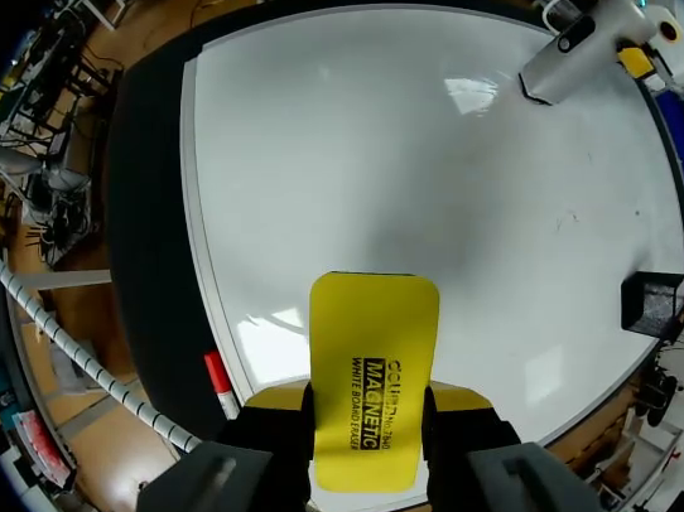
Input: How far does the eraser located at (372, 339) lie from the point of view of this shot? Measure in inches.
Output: approx. 3.5 inches
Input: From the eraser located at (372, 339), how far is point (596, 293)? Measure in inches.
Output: approx. 12.1 inches
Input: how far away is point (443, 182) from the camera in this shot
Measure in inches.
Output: approx. 8.2 inches
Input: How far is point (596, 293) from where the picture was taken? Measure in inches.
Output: approx. 7.9 inches
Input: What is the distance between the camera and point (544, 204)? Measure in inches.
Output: approx. 8.1 inches
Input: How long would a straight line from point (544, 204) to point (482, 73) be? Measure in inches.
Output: approx. 6.3 inches
